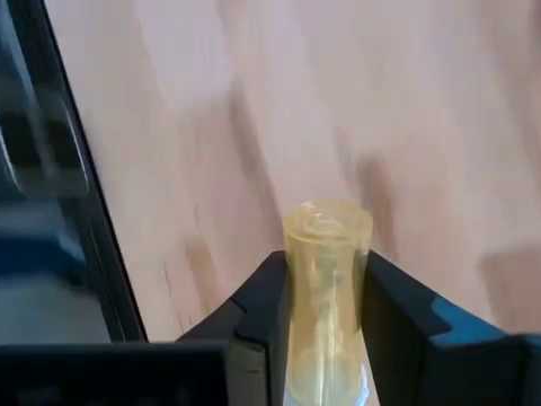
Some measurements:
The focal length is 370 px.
**Question:** How far does the small yellowish translucent bottle @ (325, 287) lie from the point of view of this shot in centimeters? Digits only.
**Answer:** 9.2

**Question:** How far does the camera sit from the spot at pixel (104, 262) in centimeters? Digits only.
**Answer:** 20.9

**Question:** Which is nearer in depth, the spot at pixel (123, 188) or the spot at pixel (40, 351)?
**Answer:** spot at pixel (40, 351)

